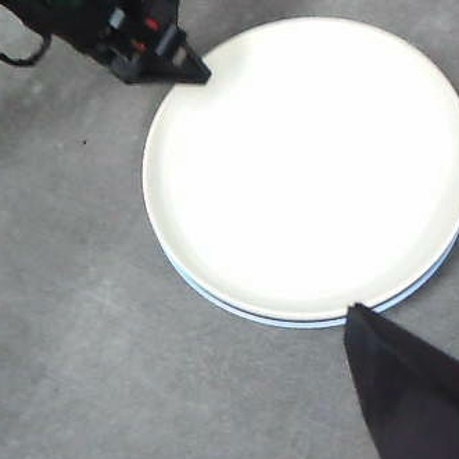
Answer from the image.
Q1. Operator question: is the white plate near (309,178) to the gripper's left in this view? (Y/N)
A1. N

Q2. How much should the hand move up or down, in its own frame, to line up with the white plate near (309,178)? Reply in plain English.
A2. The gripper's vertical error to the white plate near (309,178), expressed in its own frame, is 3.3 inches down.

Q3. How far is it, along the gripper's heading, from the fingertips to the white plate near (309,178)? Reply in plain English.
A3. In the gripper's forward direction, the gap from the tips to the white plate near (309,178) measures 11.5 inches.

